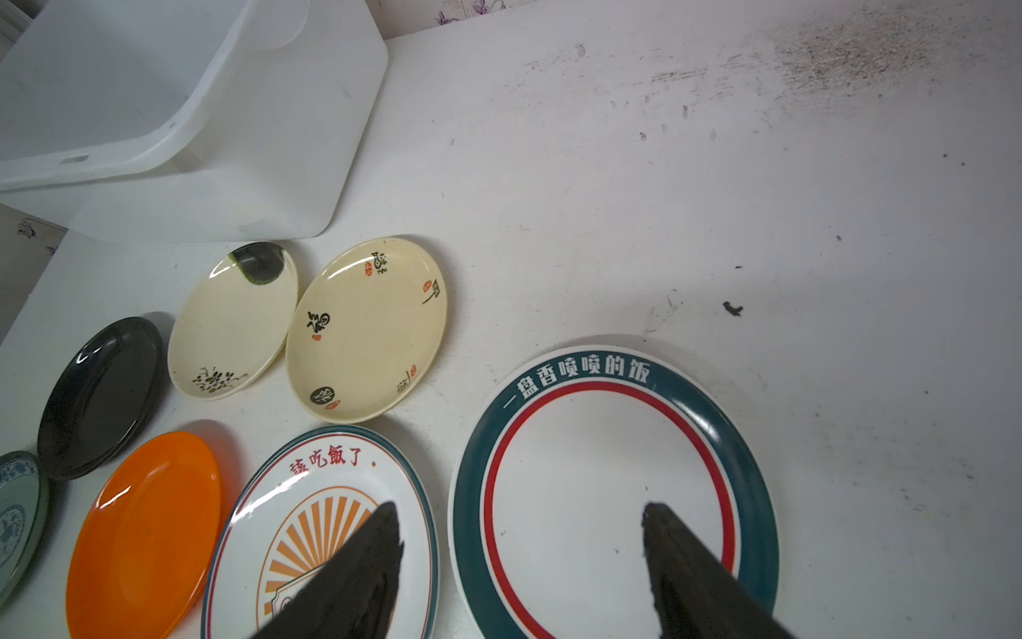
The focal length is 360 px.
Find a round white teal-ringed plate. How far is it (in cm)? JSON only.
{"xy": [598, 435], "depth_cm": 22.8}
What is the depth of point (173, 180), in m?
0.28
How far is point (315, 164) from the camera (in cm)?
33.7
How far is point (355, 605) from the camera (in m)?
0.07
